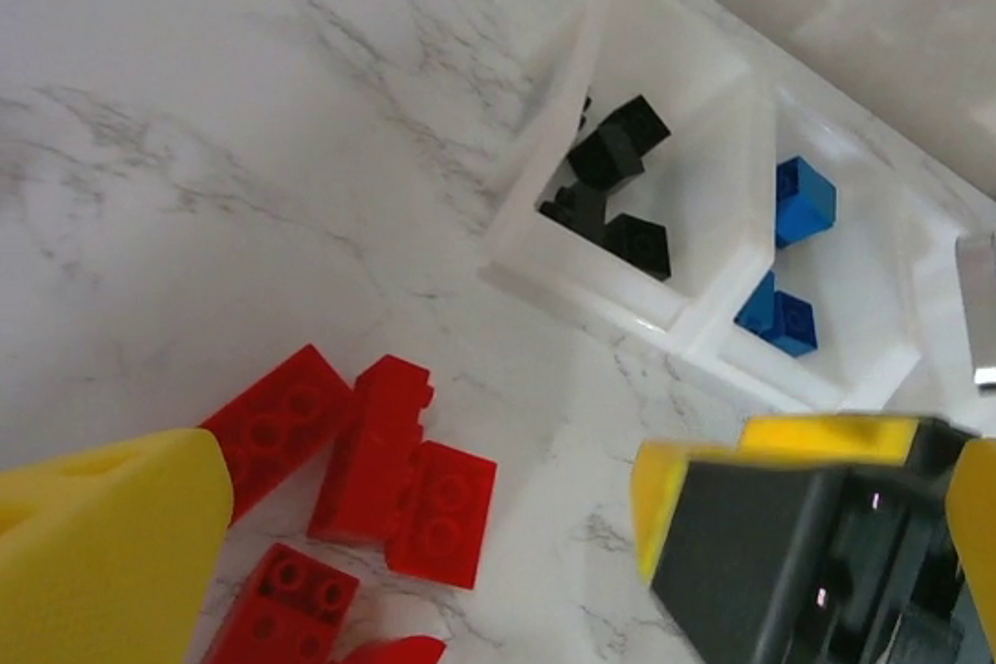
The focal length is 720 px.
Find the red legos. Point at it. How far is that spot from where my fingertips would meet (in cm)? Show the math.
Where the fingertips would meet: at (588, 472), depth ≈ 9.5 cm
Red legos: at (373, 475), depth ≈ 24.8 cm
Ahead = object depth - fingertip depth = 24.8 - 9.5 = 15.3 cm
Right of the fingertips ≈ -7.3 cm
Down from the fingertips ≈ 4.9 cm
Total distance = √(ahead² + right² + down²) = √(15.3² + (-7.3)² + 4.9²) = 17.6 cm
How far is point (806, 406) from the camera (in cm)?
40.0
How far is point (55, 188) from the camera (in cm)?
25.4
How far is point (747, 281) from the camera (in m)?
0.357
